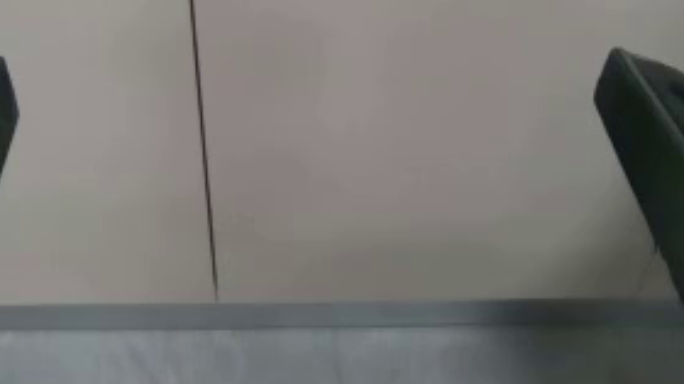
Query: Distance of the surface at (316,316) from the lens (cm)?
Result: 83.4 cm
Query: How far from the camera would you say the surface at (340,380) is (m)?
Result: 0.817 m
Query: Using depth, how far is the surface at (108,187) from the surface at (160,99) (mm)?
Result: 101 mm
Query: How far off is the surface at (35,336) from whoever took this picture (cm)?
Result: 81.0 cm
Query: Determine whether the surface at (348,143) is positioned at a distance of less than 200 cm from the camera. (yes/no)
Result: Yes
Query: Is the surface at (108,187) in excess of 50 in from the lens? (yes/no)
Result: No
